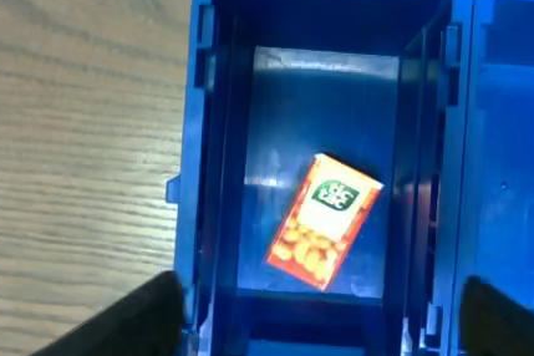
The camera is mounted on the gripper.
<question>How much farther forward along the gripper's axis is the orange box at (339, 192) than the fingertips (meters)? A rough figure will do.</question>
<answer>roughly 0.09 meters</answer>
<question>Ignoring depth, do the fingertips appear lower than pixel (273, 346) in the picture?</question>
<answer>no</answer>
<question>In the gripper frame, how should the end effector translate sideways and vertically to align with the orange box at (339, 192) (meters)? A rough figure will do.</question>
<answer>right by 0.01 meters, down by 0.03 meters</answer>
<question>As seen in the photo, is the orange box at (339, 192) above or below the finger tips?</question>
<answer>above</answer>
